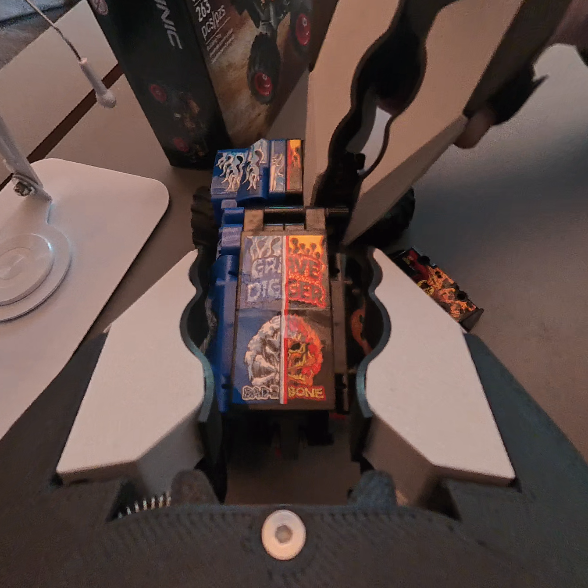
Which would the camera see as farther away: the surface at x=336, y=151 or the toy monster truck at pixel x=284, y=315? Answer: the surface at x=336, y=151
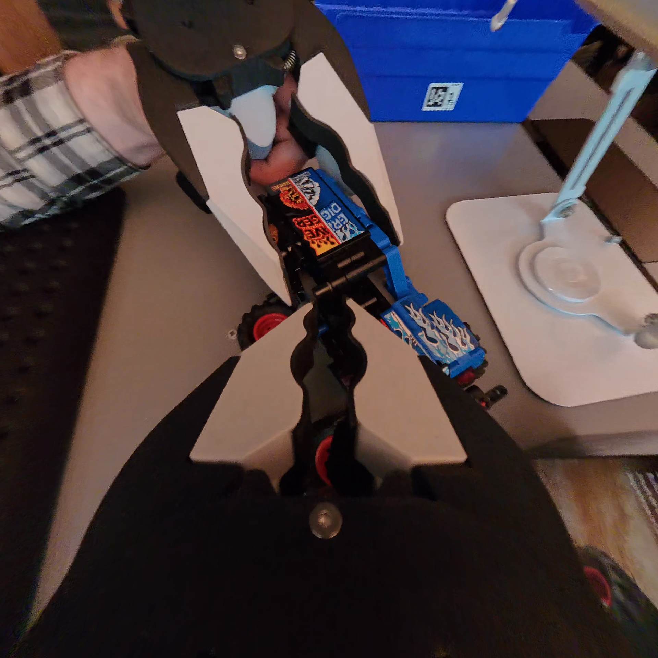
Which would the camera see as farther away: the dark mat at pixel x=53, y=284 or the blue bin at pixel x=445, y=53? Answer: the blue bin
